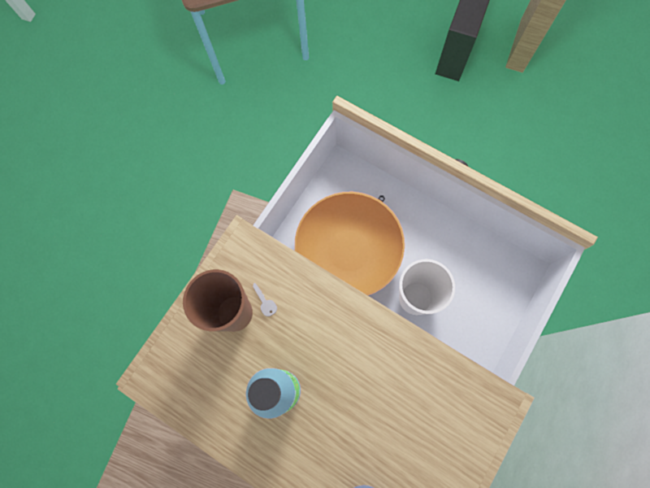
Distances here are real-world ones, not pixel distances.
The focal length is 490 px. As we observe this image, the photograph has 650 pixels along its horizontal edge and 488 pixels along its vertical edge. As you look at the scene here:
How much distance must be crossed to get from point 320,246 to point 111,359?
1.38 m

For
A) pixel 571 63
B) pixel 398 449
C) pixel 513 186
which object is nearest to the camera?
pixel 398 449

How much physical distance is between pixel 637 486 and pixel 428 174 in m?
0.65

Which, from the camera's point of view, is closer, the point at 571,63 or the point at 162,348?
the point at 162,348

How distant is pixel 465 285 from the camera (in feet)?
2.44

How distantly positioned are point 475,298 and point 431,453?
0.838 ft

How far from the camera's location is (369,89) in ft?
6.87

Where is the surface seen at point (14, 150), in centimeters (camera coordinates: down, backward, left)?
(-39.2, -206.1, 131.0)

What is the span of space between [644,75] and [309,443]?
224.5 centimetres

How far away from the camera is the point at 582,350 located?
119.8 cm

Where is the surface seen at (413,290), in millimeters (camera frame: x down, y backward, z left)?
(71, -740, -133)

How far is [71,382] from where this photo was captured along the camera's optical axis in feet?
5.90

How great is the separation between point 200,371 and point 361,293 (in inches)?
8.73

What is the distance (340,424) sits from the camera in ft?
1.91

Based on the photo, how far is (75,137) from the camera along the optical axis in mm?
2069

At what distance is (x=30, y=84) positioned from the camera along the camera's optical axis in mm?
2145

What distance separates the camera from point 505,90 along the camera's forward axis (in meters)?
2.07

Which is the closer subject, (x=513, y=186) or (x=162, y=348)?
(x=162, y=348)

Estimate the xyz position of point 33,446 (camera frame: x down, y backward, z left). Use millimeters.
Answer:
(722, -1743, 1038)

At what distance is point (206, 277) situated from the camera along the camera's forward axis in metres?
0.54

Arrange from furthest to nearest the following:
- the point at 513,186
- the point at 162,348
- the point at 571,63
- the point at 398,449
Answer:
1. the point at 571,63
2. the point at 513,186
3. the point at 162,348
4. the point at 398,449

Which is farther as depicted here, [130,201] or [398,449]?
[130,201]

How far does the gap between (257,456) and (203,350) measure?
14.2 cm
